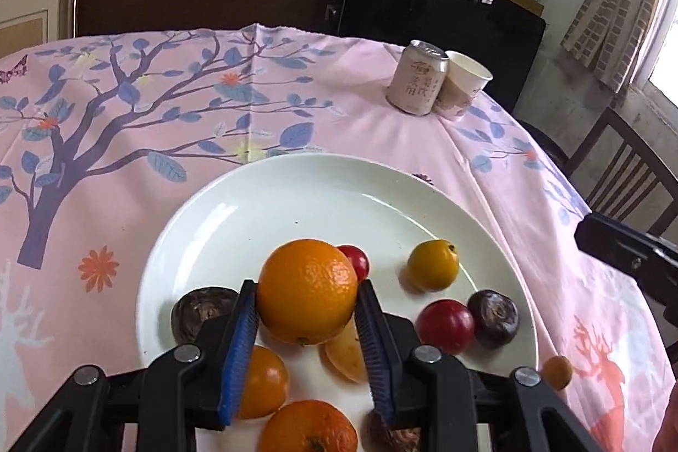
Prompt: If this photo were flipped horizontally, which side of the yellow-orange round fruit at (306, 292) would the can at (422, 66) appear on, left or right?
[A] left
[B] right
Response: [A] left

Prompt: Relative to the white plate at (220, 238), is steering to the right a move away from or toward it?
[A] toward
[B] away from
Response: [B] away from

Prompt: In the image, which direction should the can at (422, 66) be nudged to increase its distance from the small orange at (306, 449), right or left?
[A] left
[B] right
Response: [B] right

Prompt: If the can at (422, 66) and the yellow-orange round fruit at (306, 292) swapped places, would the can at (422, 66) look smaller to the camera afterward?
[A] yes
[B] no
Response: [B] no

